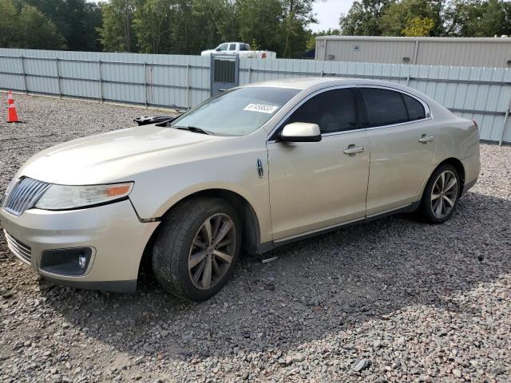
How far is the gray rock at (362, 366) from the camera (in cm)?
262.3
